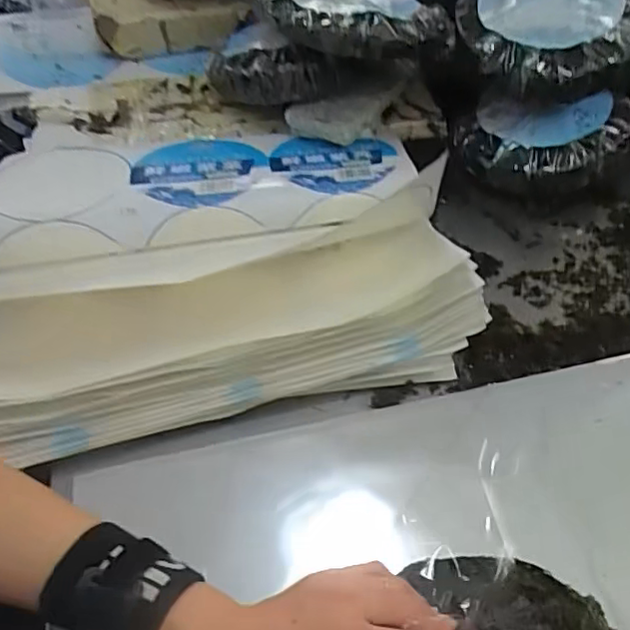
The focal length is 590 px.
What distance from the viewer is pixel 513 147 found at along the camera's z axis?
65.1 cm

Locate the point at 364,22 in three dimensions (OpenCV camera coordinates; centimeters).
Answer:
(5.3, -26.5, 59.0)

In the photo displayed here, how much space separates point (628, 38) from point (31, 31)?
689mm

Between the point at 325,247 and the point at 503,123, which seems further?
the point at 503,123

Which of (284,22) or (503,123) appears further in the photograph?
(503,123)

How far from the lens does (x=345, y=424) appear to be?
50.4 cm

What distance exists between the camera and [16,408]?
48.1cm

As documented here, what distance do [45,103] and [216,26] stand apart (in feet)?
0.69

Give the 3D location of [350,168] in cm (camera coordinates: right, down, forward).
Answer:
(4.3, -14.7, 64.2)

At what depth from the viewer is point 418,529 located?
45.3cm

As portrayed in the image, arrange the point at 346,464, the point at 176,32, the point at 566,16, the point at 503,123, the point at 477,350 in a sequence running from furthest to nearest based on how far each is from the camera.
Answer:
1. the point at 176,32
2. the point at 503,123
3. the point at 566,16
4. the point at 477,350
5. the point at 346,464

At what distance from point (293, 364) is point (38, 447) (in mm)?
204

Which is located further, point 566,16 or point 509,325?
point 566,16

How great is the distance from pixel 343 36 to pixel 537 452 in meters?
0.42

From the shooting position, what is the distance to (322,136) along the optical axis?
0.67 meters

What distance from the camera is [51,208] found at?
0.61 m

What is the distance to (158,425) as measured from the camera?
499mm

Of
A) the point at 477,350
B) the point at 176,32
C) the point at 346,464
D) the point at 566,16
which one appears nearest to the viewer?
the point at 346,464

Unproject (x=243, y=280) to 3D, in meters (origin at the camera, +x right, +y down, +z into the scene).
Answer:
(-0.062, -0.028, 0.578)

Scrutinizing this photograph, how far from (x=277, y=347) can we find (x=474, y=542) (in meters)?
0.22

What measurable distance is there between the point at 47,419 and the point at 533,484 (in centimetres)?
38.6

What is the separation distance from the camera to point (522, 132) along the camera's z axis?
65.5cm

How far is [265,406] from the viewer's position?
1.676 feet
